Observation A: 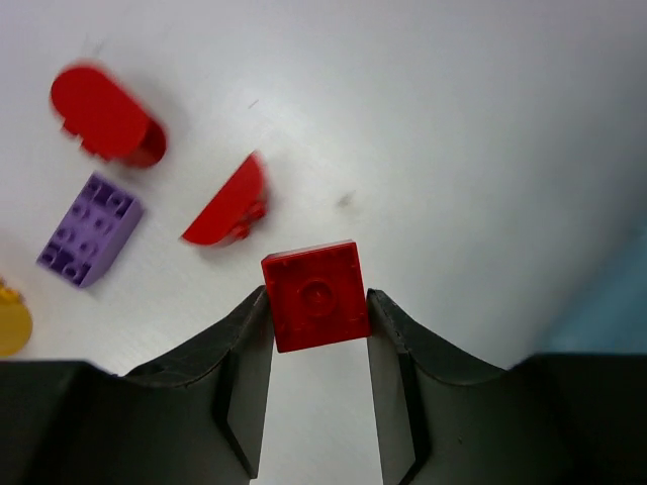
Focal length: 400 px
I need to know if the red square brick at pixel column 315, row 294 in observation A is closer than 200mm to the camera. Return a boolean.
True

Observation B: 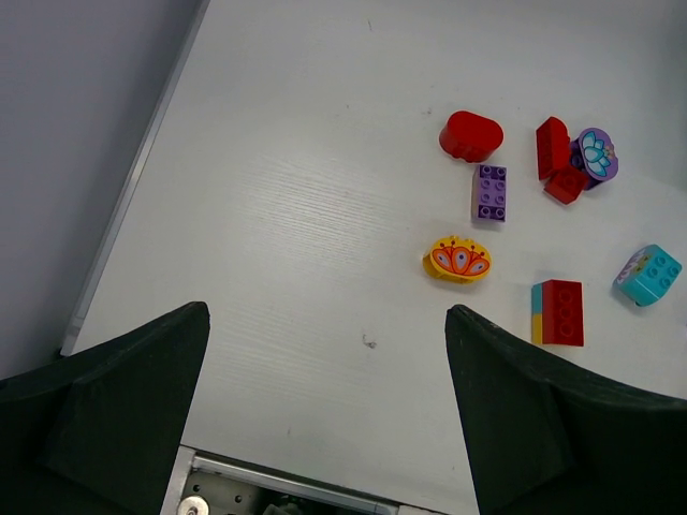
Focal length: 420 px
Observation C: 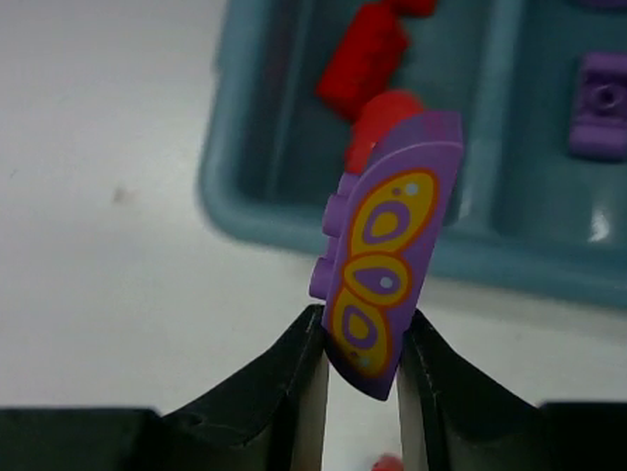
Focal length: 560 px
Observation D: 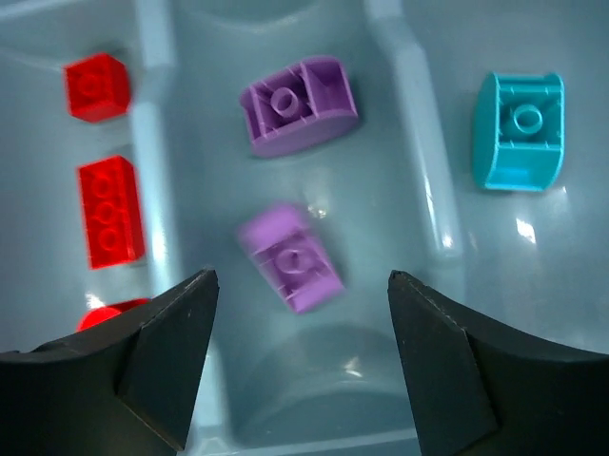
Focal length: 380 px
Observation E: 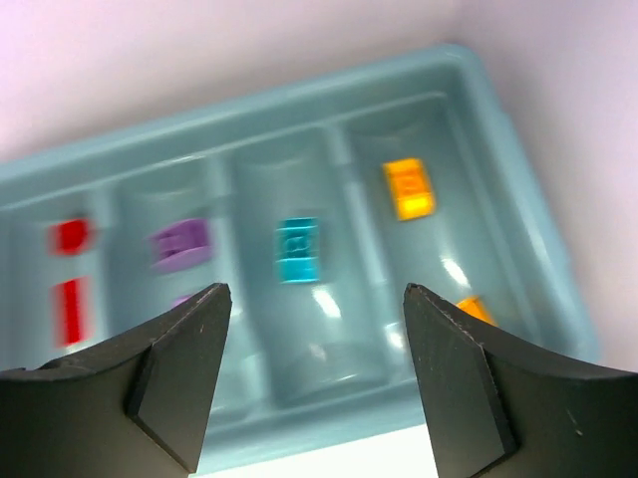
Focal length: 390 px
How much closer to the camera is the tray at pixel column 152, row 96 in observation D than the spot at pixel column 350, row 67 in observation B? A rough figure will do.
316mm.

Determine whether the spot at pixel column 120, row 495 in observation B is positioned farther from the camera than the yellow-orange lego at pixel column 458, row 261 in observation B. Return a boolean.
False

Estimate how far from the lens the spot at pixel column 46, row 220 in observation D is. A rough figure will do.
Approx. 229mm.

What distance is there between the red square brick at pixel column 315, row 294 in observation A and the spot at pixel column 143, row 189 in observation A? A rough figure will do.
Approx. 162mm.

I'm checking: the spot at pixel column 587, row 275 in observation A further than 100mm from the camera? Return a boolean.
True

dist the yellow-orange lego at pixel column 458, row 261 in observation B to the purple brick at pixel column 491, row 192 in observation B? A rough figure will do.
Approx. 90mm.

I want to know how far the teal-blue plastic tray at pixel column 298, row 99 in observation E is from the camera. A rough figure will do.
Approx. 359mm.

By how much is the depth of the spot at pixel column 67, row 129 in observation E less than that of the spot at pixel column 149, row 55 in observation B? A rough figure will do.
98mm.

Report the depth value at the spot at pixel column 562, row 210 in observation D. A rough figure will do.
Approx. 212mm.

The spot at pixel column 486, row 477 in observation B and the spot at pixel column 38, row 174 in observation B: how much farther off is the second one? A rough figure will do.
Approx. 259mm.

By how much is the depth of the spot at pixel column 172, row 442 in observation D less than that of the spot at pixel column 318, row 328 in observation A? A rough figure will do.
42mm.

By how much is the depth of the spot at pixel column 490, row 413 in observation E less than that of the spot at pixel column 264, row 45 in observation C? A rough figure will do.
212mm.

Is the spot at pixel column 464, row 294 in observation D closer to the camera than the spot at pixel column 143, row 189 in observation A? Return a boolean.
True

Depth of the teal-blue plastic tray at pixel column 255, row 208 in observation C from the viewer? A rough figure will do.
Approx. 271mm.

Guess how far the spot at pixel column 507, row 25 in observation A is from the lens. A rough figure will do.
Approx. 261mm.

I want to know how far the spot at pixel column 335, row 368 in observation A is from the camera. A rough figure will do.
Approx. 244mm.

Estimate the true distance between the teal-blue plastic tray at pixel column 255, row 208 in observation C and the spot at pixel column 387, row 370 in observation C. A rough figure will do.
Approx. 156mm.

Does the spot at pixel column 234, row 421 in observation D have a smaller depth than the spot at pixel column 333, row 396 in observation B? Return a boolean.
True

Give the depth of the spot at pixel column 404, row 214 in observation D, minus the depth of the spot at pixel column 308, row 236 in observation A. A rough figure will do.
-69mm.

